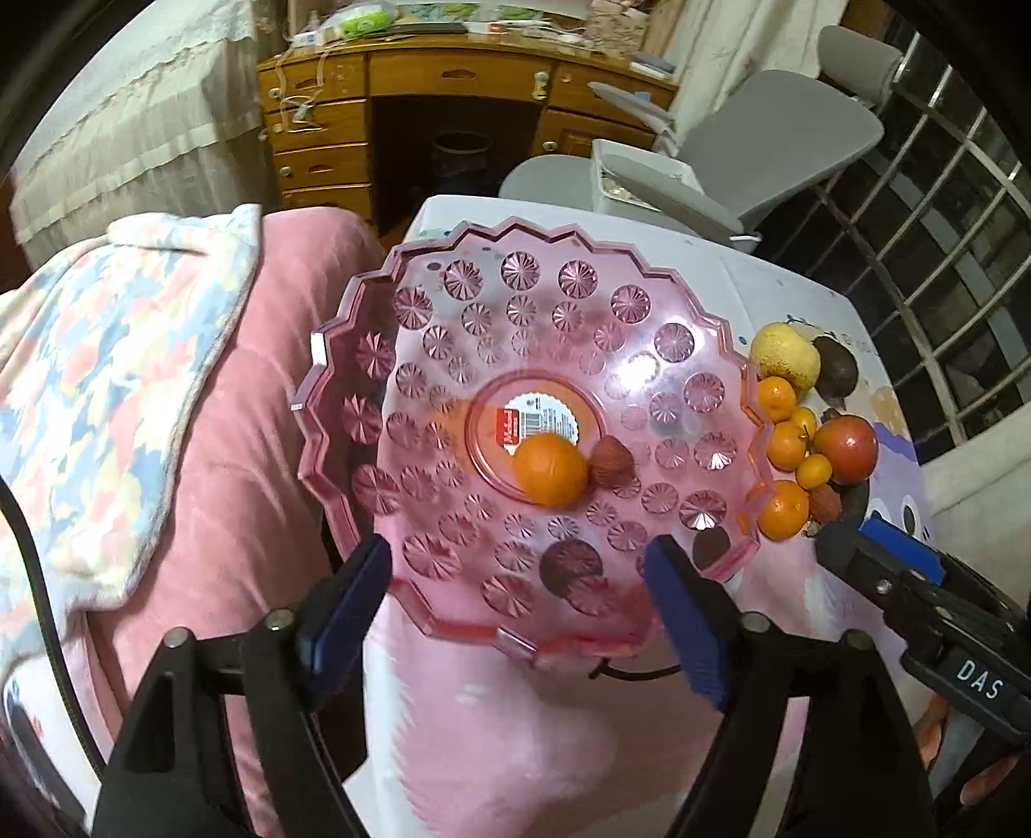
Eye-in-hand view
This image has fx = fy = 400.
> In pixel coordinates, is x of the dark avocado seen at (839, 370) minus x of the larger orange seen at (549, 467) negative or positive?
Positive.
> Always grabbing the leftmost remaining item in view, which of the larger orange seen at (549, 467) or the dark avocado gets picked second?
The dark avocado.
